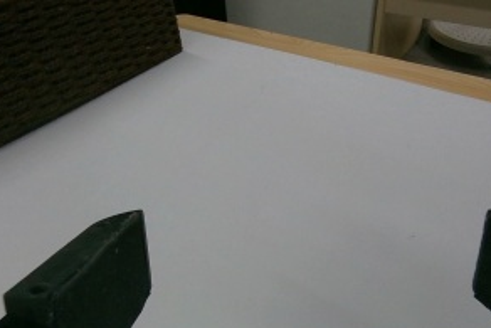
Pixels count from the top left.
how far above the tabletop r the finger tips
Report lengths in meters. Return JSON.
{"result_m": 0.130}
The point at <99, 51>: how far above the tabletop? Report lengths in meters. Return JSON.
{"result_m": 0.049}
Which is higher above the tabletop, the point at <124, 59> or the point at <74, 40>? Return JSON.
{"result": "point at <74, 40>"}
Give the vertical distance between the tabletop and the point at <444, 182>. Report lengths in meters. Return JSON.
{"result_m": 0.000}
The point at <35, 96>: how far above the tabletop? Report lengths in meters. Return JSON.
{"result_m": 0.035}
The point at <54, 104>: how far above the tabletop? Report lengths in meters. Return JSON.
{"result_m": 0.018}
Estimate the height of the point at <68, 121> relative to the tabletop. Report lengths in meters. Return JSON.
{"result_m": 0.000}
